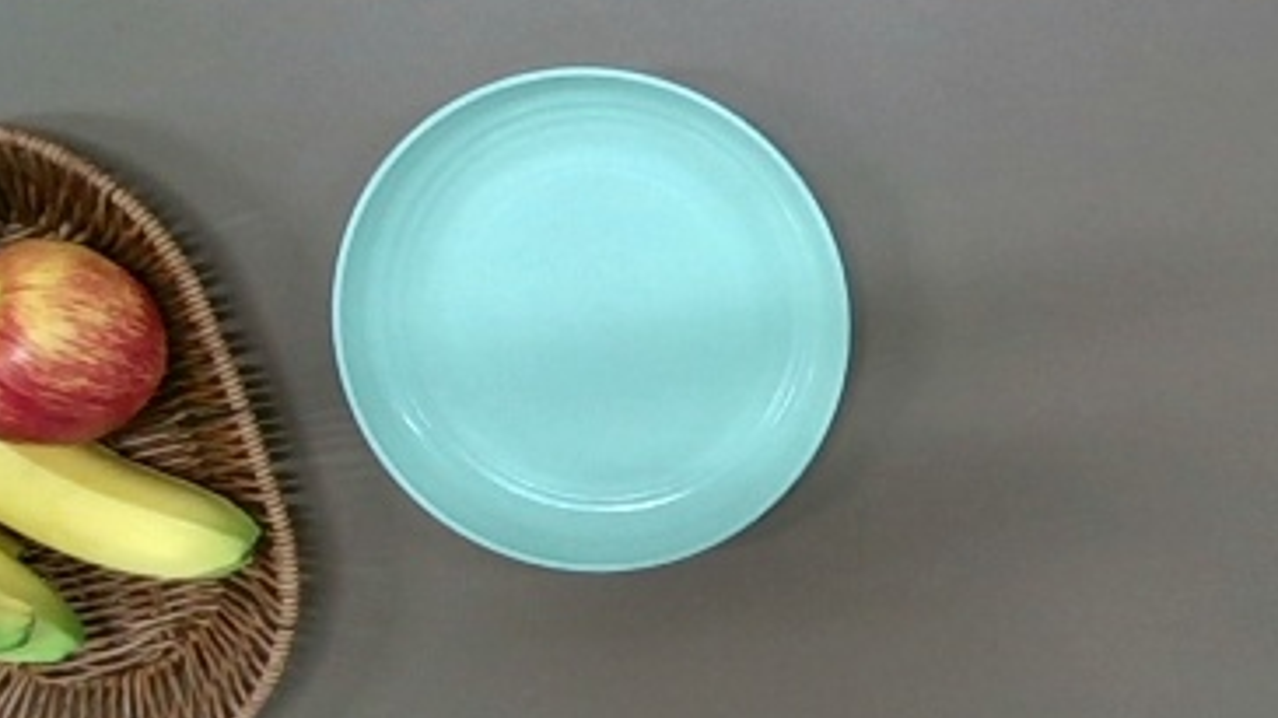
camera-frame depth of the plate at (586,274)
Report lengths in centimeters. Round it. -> Looking through the camera, the plate at (586,274) is about 54 centimeters away.
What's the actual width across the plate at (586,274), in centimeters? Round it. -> The plate at (586,274) measures 20 centimeters across.
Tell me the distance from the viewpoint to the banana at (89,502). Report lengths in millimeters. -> The banana at (89,502) is at a depth of 507 millimeters.
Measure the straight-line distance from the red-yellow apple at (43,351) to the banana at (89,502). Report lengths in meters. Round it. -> From the red-yellow apple at (43,351) to the banana at (89,502) it is 0.07 meters.
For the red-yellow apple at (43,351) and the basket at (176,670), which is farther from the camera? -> Comparing how far the red-yellow apple at (43,351) and the basket at (176,670) are from the camera, the farther is the basket.
